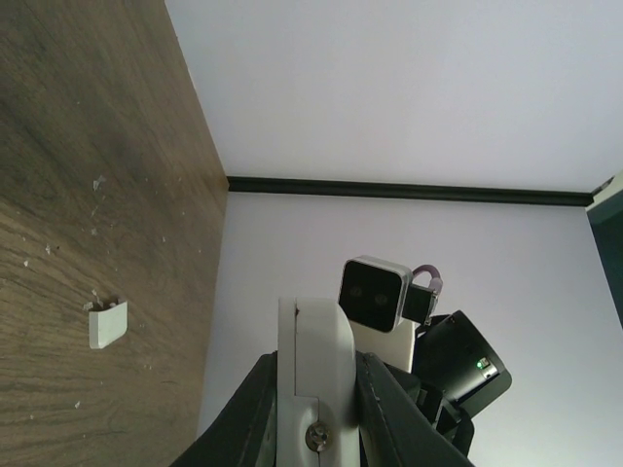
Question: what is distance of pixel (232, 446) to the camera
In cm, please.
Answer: 5.6 centimeters from the camera.

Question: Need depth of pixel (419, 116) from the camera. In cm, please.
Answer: Depth: 74.0 centimeters.

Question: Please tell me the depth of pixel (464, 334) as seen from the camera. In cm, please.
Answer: I'd say 30.1 centimeters.

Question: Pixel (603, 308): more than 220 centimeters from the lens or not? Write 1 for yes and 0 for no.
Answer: 0

